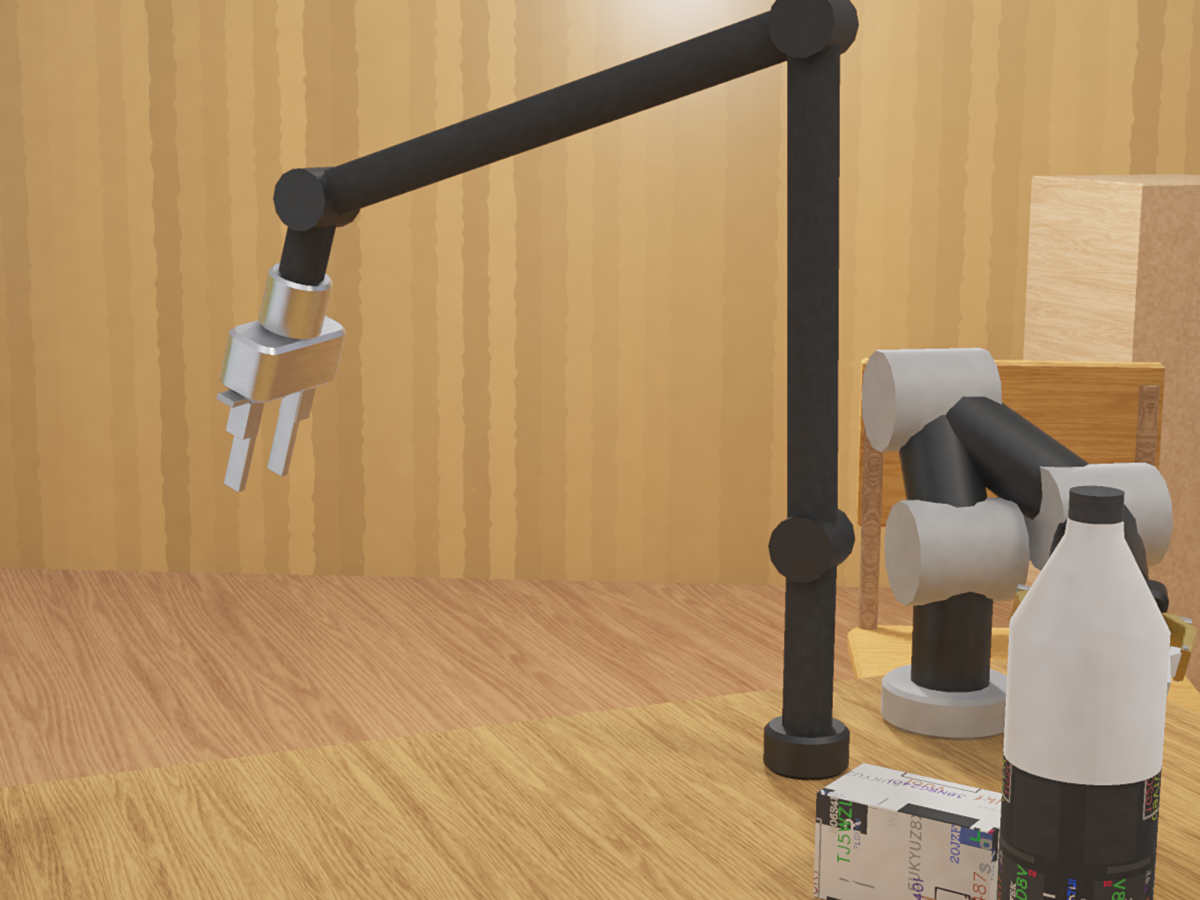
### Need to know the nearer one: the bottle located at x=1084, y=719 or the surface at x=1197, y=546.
bottle located at x=1084, y=719

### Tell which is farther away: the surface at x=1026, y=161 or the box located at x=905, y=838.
surface at x=1026, y=161

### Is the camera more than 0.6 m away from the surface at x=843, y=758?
Yes

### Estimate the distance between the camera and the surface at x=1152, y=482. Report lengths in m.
1.57

